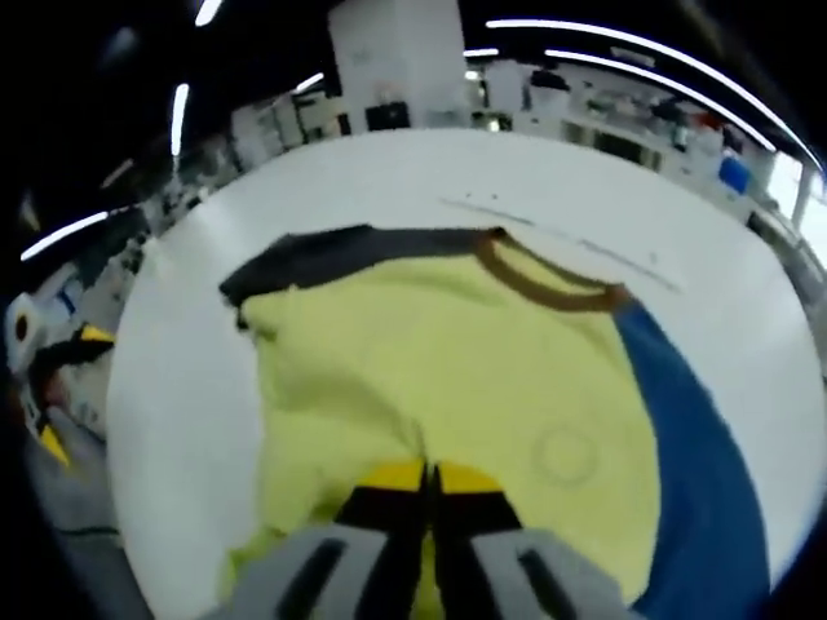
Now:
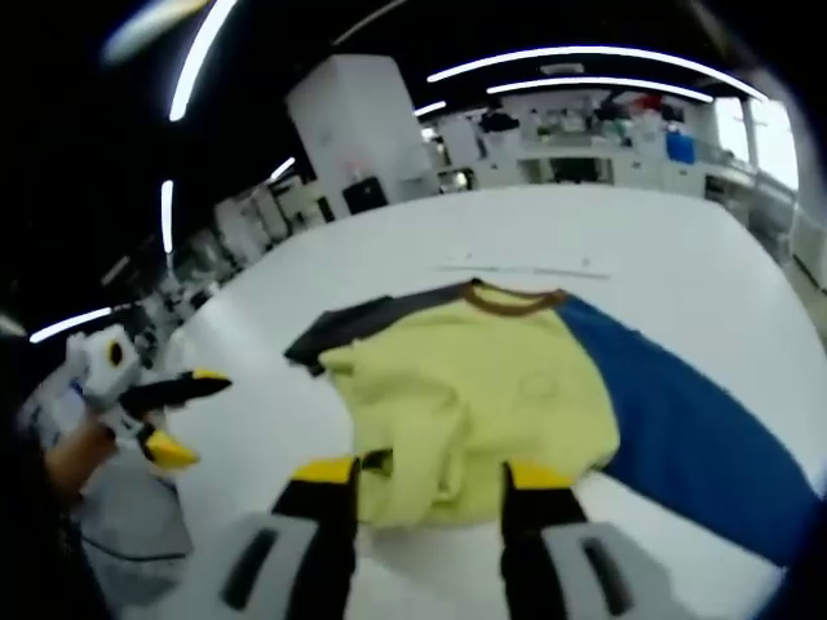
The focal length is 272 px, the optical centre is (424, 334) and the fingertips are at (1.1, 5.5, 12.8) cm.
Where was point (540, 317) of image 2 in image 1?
[589, 321]
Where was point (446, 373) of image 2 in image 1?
[419, 385]
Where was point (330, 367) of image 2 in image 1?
[253, 324]
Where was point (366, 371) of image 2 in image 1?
[294, 344]
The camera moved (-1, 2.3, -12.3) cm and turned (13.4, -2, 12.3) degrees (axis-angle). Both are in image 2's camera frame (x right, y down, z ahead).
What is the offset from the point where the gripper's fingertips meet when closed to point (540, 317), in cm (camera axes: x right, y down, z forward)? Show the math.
Match in image 1: (589, 321)
Lens distortion: too large to triangulate
Depth by eye ≈ 27.9 cm
Right of the camera ≈ 12.8 cm
Down from the camera ≈ -2.0 cm
Offset = (right, down, depth) − fingertips = (12.8, -2.0, 27.9) − (1.1, 5.5, 12.8) = (11.7, -7.5, 15.1) cm
Is that point where the fingertips would close? no
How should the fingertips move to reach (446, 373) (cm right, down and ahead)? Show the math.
Match in image 1: (419, 385)
Lens distortion: small
With the camera's turn undone = (419, 385) rotated by (-13.4, 2, -12.3) degrees = (447, 454)
Parallax in y = 454 − 373 = 81 px
Pixels from centre = 454 − 334 = 120 px
Depth = (focal length × move down − pixels from centre × move ahead) ÷ parallax = (272 × 2.3 − 120 × (-12.3)) ÷ 81 = (625.6 − (-1476)) ÷ 81 = 2101.6 ÷ 81 = 25.9 cm
Right of the camera = (x − centre x) × depth ÷ focal length = (446 − 424) × 25.9 ÷ 272 = 2.1 cm
Down from the camera = (y − centre y) × depth ÷ focal length = (373 − 334) × 25.9 ÷ 272 = 3.7 cm
Offset = (right, down, depth) − fingertips = (2.1, 3.7, 25.9) − (1.1, 5.5, 12.8) = (1.0, -1.8, 13.1) cm
Is that point where the fingertips would close? no
